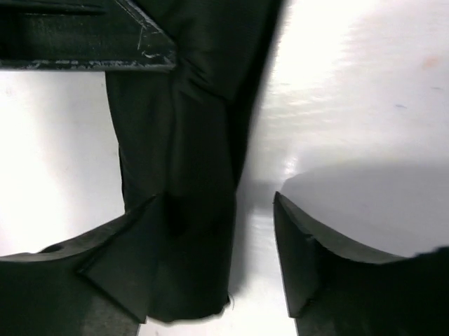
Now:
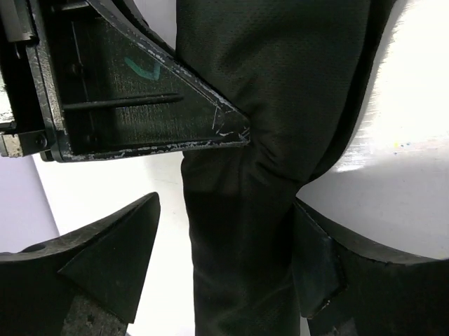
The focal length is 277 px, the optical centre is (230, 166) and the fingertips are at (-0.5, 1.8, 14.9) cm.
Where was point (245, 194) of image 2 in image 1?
[180, 113]
